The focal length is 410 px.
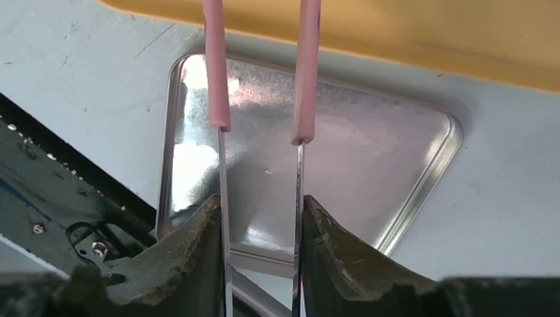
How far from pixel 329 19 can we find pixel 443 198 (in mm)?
163

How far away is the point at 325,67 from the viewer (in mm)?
243

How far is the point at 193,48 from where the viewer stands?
0.240m

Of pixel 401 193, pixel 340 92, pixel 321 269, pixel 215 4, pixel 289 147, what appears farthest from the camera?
pixel 401 193

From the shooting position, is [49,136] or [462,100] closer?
[462,100]

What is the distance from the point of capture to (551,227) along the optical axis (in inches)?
12.41

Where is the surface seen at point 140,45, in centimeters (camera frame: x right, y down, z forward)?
(-8.5, -6.9, 24.1)

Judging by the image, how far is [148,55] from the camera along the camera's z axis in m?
0.244

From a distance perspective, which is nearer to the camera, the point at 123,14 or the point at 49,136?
the point at 123,14

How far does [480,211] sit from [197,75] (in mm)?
228

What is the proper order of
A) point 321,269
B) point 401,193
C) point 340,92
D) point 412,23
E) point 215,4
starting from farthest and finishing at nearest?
1. point 401,193
2. point 340,92
3. point 412,23
4. point 215,4
5. point 321,269

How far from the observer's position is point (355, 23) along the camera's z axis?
0.734 feet

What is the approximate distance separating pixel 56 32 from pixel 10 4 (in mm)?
29

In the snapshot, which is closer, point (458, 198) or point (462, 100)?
point (462, 100)

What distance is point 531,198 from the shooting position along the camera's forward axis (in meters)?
0.299

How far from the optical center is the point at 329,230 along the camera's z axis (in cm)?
10.4

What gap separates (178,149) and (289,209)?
0.317 ft

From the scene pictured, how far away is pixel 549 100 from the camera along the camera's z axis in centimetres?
25.0

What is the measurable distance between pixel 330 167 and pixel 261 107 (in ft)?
0.220

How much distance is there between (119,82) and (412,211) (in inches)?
8.93

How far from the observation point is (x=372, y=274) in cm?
7.6

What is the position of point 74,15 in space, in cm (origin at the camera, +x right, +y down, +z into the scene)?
(-12.1, -8.4, 23.1)

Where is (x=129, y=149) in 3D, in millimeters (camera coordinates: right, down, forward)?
(-110, -7, 290)
